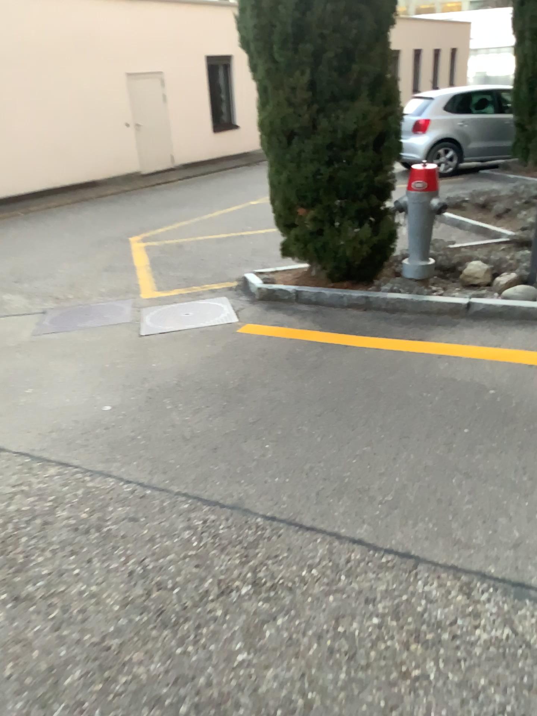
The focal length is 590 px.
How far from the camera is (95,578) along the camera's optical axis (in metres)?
1.98

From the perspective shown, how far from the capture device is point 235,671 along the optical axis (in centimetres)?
161

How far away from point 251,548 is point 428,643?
2.18 feet

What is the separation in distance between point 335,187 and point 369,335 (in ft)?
3.88

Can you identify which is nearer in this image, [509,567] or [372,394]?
[509,567]

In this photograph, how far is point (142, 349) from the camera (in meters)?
3.86

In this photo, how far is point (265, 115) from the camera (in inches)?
159

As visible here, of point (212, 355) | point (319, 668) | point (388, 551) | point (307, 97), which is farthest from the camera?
point (307, 97)

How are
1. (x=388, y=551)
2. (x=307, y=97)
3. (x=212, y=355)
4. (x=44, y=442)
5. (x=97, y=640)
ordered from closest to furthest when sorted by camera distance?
(x=97, y=640), (x=388, y=551), (x=44, y=442), (x=212, y=355), (x=307, y=97)

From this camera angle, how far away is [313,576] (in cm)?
190

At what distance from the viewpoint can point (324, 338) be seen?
3.69 m

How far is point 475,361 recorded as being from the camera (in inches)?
126

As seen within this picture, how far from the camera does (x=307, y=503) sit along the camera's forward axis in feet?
7.37

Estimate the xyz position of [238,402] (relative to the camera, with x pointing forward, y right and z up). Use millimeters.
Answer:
(3057, -153, -272)

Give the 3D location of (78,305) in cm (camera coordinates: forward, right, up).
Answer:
(493, -158, 38)

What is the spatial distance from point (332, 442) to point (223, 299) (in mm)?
2300

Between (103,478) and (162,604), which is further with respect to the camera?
(103,478)

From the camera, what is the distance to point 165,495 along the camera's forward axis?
2381 mm

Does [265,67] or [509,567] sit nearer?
[509,567]

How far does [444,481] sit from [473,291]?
7.07 feet

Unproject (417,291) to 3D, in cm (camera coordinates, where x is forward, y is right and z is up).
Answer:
(421, 106, 42)

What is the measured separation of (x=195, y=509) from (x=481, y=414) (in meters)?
1.36

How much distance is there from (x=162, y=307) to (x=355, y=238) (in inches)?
61.6
